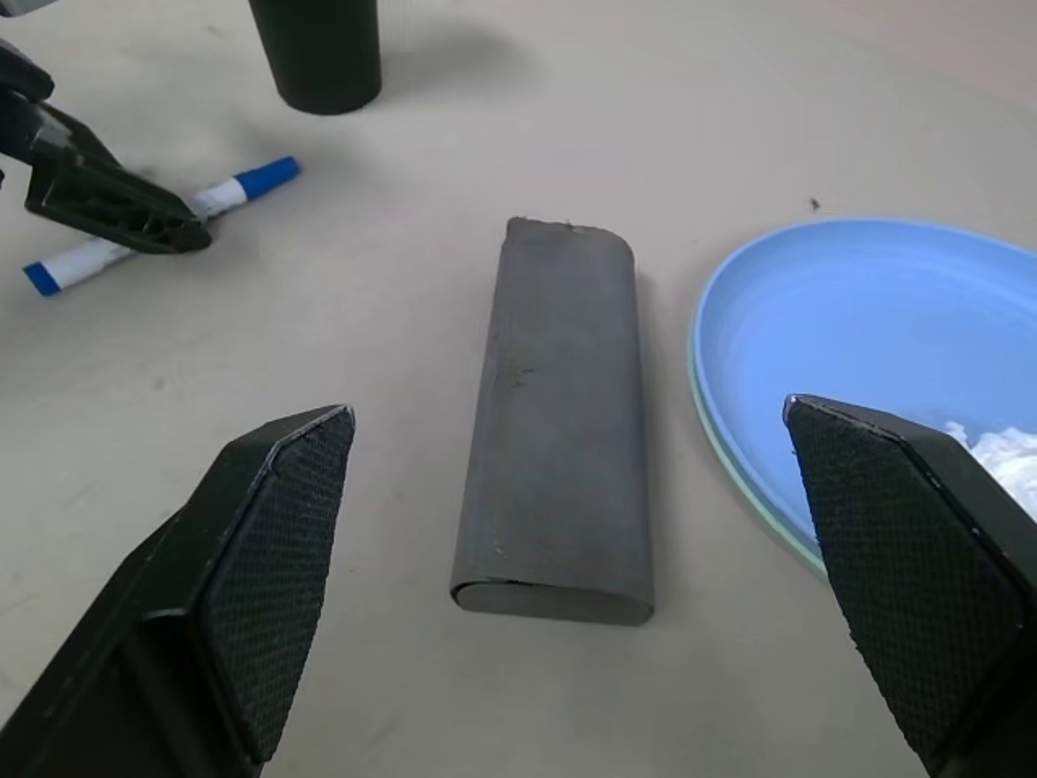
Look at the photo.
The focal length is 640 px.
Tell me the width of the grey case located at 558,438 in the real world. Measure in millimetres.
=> Roughly 58 millimetres
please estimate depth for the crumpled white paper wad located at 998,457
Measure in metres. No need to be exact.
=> Roughly 0.21 metres
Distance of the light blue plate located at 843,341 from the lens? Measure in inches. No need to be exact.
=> Roughly 10 inches
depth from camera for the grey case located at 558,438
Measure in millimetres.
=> Roughly 219 millimetres
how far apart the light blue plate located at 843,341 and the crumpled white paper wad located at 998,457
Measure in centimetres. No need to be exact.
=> Roughly 7 centimetres
